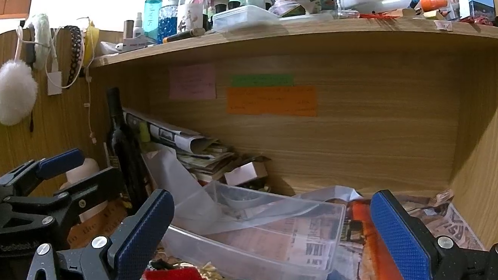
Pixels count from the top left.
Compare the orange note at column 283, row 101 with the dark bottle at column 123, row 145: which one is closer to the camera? the dark bottle
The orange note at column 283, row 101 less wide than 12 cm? yes
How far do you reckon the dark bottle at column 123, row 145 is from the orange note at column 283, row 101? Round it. 34 cm
